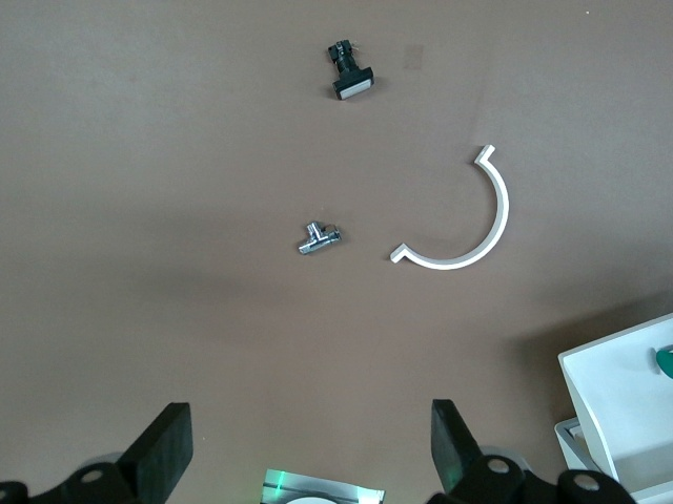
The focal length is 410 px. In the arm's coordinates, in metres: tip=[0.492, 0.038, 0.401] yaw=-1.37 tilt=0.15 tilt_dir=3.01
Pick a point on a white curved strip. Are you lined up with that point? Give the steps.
White curved strip: at (403, 251)
Spot straight below the gripper: (346, 234)
Gap right in the picture ≈ 0.075 m
Gap up in the picture ≈ -0.021 m
Picture right, in the arm's axes = (cos(yaw), sin(yaw)) = (cos(-1.37), sin(-1.37)) = (0.199, -0.980)
Picture up, in the arm's axes = (-sin(yaw), cos(yaw)) = (0.980, 0.199)
Move = gap right * picture right + gap up * picture up = 0.075 * (0.199, -0.980) + (-0.021) * (0.980, 0.199) = (-0.006, -0.078) m
Goal = tip + move = (0.492, 0.038) + (-0.006, -0.078) = (0.486, -0.040) m
Distance to move = sqrt((-0.006)^2 + (-0.078)^2) = 0.078 m
Lined up (within 0.02 m)? 0.078 >= 0.02, so no
